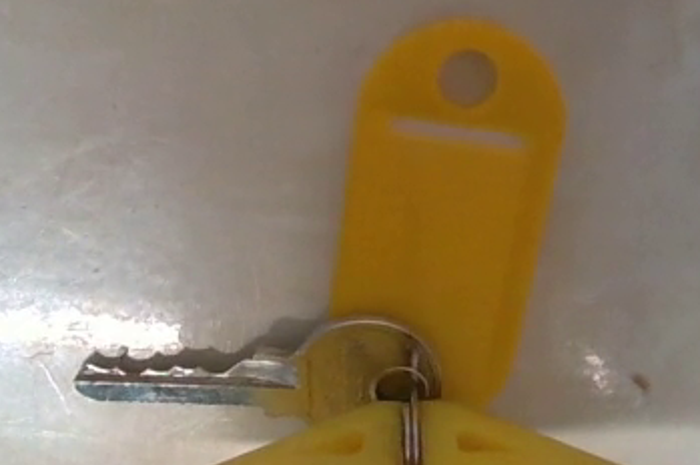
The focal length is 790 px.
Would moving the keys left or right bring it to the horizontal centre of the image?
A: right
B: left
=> A
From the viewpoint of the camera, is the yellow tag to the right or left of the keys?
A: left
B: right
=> B
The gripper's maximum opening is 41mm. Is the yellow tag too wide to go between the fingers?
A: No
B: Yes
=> A
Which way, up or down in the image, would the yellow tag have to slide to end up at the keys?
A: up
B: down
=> B
